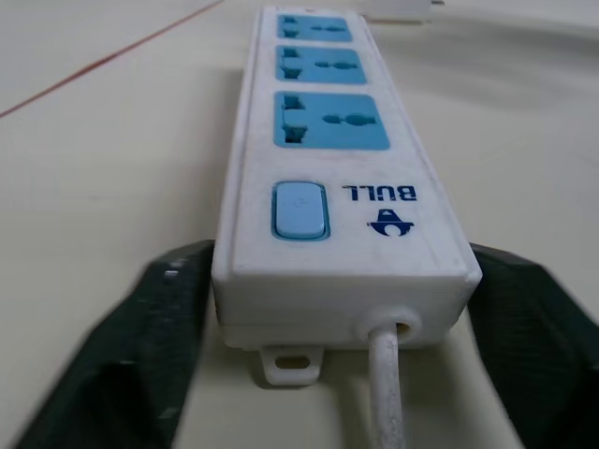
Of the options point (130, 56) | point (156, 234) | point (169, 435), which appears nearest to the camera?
point (169, 435)

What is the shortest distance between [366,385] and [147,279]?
0.199 ft

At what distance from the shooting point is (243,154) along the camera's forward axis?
0.342 ft

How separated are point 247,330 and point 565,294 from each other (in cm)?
6.5

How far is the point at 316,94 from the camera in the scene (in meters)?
0.130

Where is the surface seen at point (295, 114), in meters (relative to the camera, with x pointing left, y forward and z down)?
(0.001, 0.121, -0.037)

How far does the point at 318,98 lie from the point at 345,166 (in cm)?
3.9

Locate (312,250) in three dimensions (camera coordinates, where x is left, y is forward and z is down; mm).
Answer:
(-3, 79, 5)

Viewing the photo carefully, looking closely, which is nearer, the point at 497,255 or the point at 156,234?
the point at 497,255

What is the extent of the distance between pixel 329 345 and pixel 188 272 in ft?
0.123

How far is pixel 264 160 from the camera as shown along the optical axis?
0.102 meters

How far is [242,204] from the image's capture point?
0.088 meters

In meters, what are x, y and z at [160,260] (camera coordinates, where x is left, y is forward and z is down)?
(0.031, 0.082, 0.008)

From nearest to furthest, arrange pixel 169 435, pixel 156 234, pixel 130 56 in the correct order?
pixel 169 435, pixel 156 234, pixel 130 56

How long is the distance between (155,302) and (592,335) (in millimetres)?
76

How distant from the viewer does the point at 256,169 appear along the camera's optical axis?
0.098 m

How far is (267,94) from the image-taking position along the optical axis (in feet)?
0.426

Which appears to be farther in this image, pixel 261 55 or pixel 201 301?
pixel 261 55

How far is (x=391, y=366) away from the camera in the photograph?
0.262 feet

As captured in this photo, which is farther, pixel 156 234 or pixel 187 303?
pixel 156 234

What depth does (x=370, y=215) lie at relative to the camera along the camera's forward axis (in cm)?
8.7

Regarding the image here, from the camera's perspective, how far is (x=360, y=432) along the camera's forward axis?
0.285 feet
